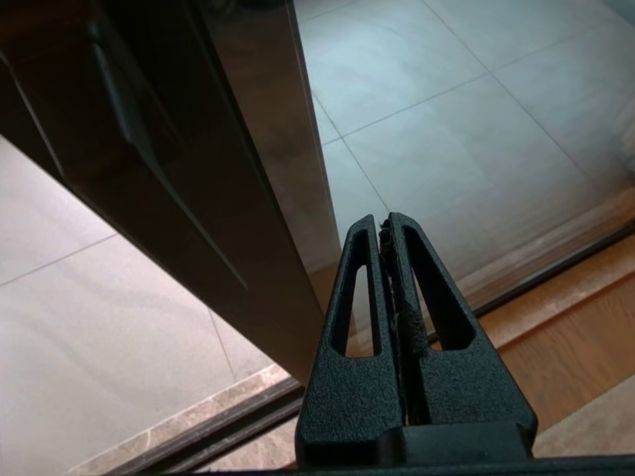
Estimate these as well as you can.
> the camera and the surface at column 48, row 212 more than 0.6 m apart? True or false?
True
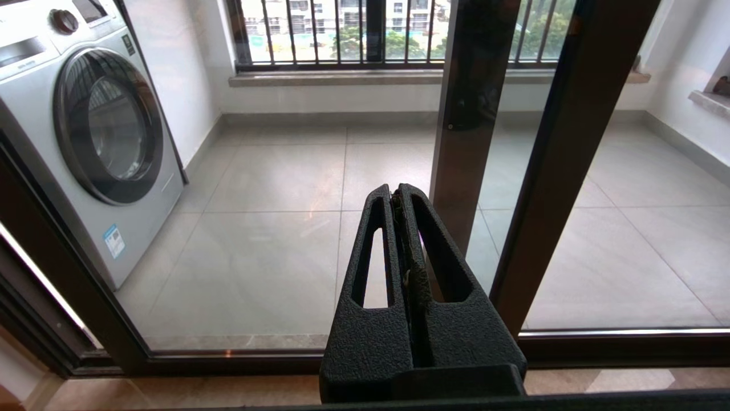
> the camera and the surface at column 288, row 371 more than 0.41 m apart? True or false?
True
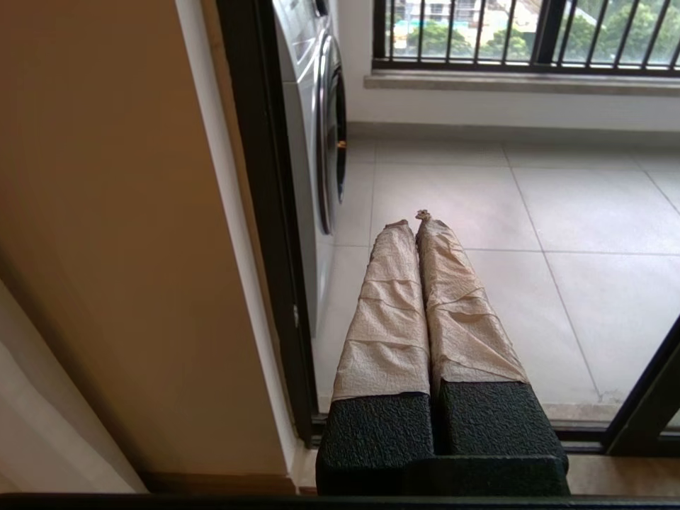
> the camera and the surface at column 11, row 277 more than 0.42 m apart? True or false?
True
